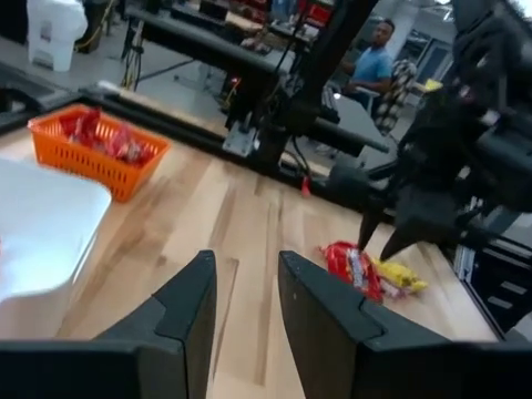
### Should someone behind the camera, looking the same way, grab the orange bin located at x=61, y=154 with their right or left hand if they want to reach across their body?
right

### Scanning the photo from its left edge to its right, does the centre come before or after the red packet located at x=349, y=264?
before

